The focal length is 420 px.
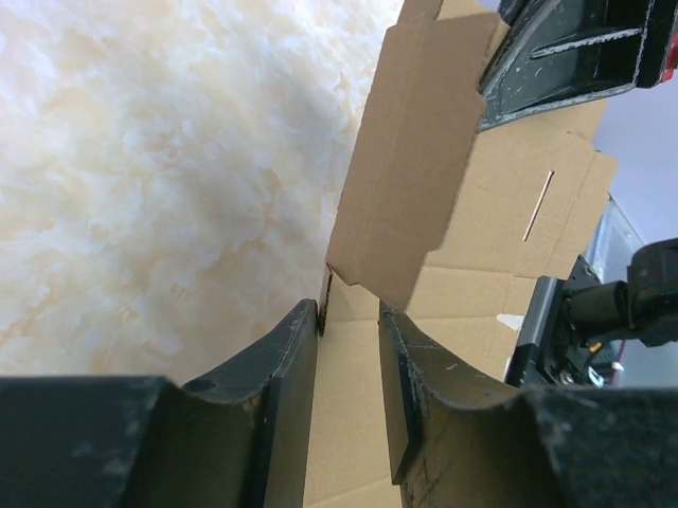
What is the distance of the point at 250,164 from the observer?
0.297m

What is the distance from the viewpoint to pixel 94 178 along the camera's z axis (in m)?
0.233

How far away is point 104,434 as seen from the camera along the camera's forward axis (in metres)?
0.032

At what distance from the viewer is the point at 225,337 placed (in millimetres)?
249

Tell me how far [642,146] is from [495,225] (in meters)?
0.573

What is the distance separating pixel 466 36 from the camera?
10.5 cm

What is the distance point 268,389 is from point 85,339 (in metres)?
0.183

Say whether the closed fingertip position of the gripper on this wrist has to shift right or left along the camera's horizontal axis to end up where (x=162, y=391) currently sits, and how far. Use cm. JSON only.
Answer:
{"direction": "left", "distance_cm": 1.7}

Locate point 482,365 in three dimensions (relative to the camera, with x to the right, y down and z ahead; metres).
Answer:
(0.079, 0.064, 0.236)

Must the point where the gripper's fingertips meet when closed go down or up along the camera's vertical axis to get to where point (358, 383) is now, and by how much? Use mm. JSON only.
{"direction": "down", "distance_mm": 35}

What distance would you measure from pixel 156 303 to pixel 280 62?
0.739ft

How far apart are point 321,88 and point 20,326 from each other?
0.924 ft

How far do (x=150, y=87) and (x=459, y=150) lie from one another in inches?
9.62

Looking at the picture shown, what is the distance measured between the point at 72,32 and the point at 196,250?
0.153m

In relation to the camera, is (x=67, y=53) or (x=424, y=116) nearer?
(x=424, y=116)

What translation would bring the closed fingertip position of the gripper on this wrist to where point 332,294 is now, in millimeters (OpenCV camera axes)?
(-5, -5, 1)

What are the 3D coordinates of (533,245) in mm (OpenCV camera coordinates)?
(104, -5, 227)

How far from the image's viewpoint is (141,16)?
281 millimetres

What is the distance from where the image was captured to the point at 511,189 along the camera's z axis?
200 millimetres

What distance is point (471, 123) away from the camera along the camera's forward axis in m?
0.100

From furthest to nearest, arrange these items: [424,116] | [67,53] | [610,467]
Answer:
[67,53] → [424,116] → [610,467]

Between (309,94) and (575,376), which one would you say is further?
(575,376)

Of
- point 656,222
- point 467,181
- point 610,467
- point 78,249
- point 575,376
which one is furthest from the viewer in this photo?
point 656,222

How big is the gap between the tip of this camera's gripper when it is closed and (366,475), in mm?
98

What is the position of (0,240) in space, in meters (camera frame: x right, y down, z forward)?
(-0.168, -0.007, 0.200)

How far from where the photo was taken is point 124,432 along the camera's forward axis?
0.032 meters

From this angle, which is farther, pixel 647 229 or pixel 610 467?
pixel 647 229
